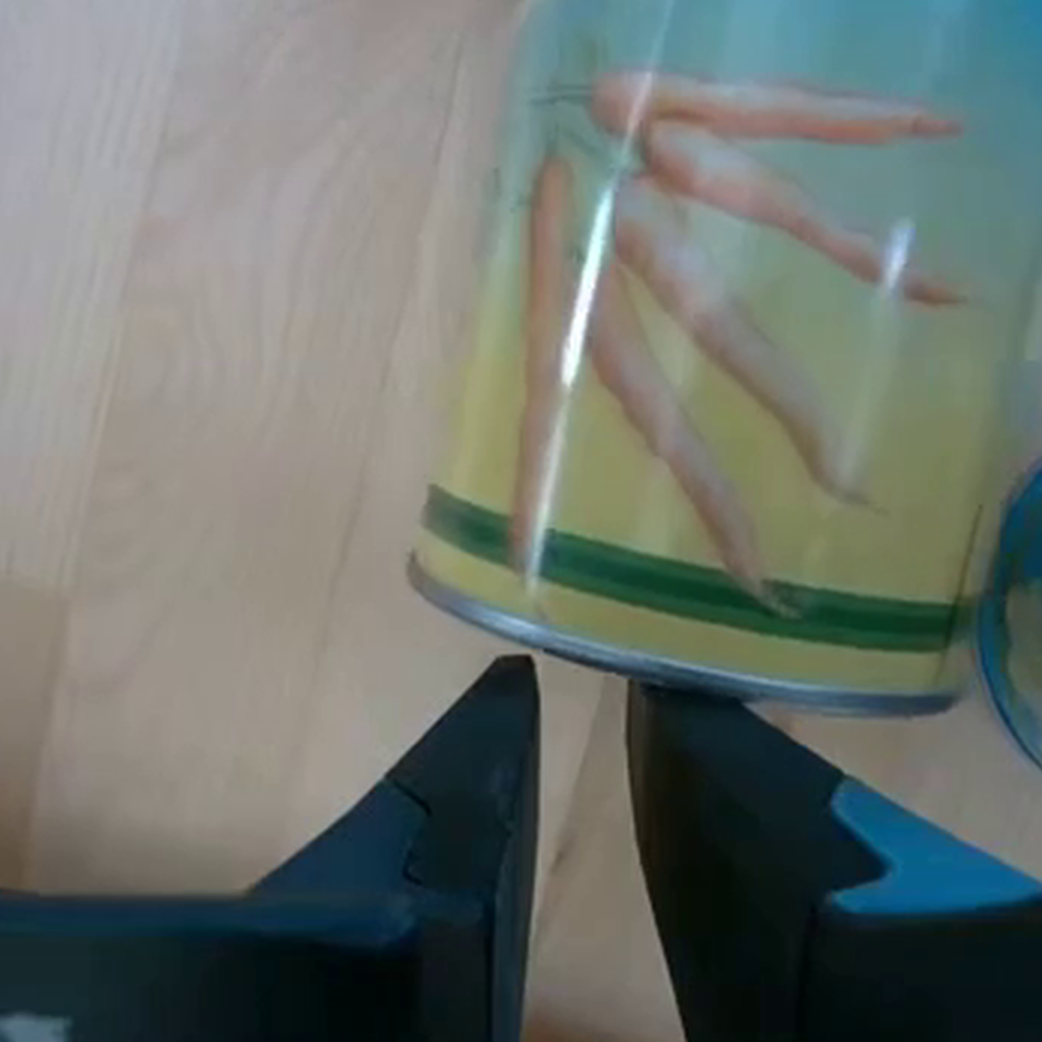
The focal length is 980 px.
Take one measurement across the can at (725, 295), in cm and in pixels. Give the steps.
True size: about 5.1 cm
Edges: (492, 248), (1021, 356)
Size in pixels = sqrt((1021 - 492)^2 + (356 - 248)^2) = 540 px
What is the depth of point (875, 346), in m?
0.09
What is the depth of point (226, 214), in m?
0.16
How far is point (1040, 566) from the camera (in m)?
0.12
